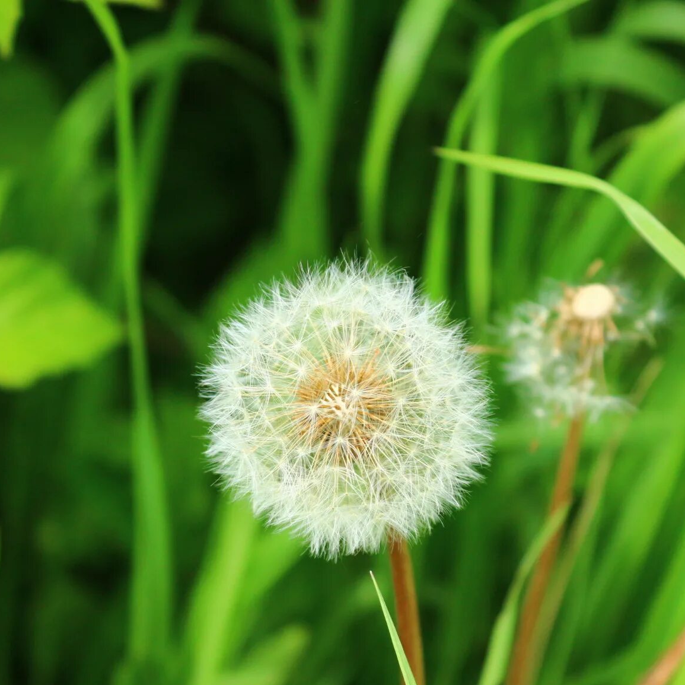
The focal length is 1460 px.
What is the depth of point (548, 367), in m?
0.26
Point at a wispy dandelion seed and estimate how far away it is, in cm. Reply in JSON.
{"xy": [347, 408], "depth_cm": 21.0}
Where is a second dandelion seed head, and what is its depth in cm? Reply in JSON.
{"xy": [572, 347], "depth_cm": 25.4}
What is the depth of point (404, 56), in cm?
30.9
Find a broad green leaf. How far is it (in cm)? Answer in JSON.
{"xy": [18, 322], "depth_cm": 30.9}
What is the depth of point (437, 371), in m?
0.22
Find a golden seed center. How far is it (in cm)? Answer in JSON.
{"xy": [342, 408], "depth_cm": 21.0}
